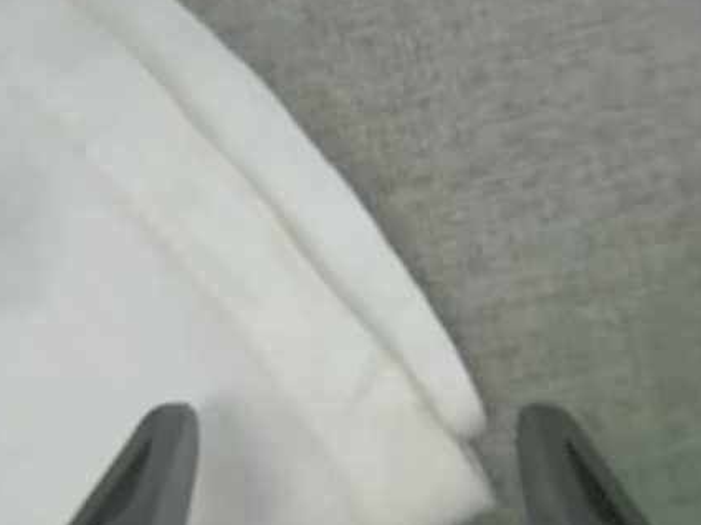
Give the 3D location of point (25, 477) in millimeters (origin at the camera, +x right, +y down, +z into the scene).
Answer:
(-47, 31, 112)

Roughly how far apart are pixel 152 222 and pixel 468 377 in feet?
0.159

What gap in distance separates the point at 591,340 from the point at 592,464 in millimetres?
22

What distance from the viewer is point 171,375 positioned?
0.367 feet

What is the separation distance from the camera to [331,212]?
0.373ft

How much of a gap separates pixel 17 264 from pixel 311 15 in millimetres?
57

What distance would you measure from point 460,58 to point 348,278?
0.037m

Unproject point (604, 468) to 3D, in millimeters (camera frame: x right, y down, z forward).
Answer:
(30, 24, 92)

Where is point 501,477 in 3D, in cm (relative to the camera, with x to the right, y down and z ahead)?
(2.0, 2.9, 10.6)

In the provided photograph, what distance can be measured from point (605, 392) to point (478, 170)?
36 mm

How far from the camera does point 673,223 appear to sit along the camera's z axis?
0.111m

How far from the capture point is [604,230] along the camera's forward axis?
112mm

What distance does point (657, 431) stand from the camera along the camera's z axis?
0.104 meters

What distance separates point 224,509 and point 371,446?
23mm

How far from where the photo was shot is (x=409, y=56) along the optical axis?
0.124 metres

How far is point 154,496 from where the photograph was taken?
8.5cm

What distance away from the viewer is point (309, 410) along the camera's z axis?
10.7 centimetres

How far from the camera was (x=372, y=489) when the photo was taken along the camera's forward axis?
0.104m
